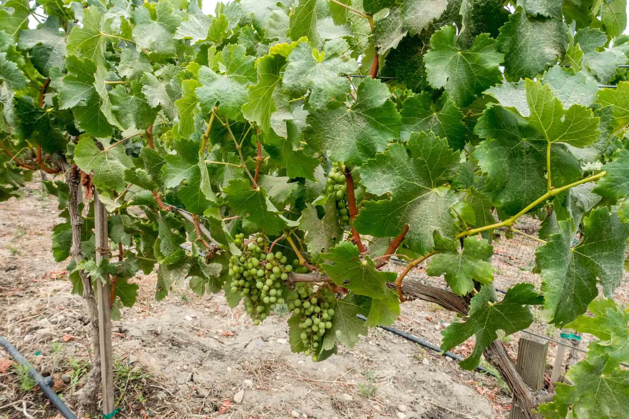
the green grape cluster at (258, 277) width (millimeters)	90
